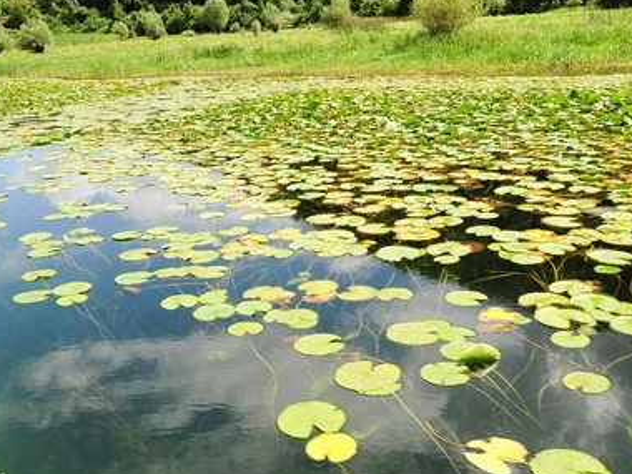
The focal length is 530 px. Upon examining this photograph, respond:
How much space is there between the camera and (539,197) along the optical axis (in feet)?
10.7

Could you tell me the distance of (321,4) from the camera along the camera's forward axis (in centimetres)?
6170

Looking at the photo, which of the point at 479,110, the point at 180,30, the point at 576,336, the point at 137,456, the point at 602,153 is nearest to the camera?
the point at 137,456

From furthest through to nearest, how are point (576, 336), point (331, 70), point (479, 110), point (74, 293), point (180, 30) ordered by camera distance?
point (180, 30) → point (331, 70) → point (479, 110) → point (74, 293) → point (576, 336)

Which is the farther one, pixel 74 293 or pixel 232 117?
pixel 232 117

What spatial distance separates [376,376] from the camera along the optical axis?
1593 millimetres

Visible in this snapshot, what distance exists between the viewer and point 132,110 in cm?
860

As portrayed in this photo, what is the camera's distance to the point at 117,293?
2264mm

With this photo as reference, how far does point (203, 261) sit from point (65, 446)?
3.91 ft

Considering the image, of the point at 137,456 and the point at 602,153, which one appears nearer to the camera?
the point at 137,456

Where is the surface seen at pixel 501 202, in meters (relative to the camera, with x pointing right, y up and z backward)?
(1.13, 0.22, -3.24)

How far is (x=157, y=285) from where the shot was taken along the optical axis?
2320 mm

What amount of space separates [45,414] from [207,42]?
28034mm

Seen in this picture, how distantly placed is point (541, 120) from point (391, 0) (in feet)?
188

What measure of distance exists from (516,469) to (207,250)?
1800 mm

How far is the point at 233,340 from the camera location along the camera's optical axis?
1.87 m

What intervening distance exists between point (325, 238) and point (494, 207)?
43.9 inches

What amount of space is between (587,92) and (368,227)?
20.6ft

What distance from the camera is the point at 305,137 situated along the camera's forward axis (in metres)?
5.70

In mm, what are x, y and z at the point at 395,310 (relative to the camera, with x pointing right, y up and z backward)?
(300, -276, -2036)

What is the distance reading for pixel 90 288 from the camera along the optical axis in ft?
7.63

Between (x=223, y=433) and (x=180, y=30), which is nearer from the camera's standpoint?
(x=223, y=433)

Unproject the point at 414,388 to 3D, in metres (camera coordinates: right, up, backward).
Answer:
(0.29, -0.43, -1.55)
